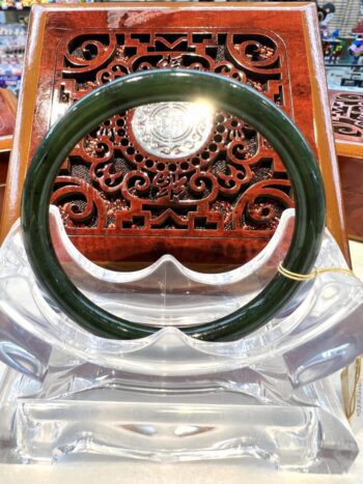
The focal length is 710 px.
1. The dark green bangle at (155, 94) or the circular carved medallion: which one is farther away from the camera?
The circular carved medallion is farther.
2. The spot at (280, 131) or the spot at (26, 131): which one is farther away from the camera?
The spot at (26, 131) is farther.
3. Please compute the straight-line distance between the dark green bangle at (155, 94) and the circular carved medallion at (172, 127). I need it in millimetres.
That's roughly 75 mm.
4. Depth estimate for the spot at (116, 188), please. I need it in millimetres.
It's about 242 mm away.
5. Tell me the distance between the camera and the spot at (233, 69). I need it in millimetres.
Estimated at 251 mm.
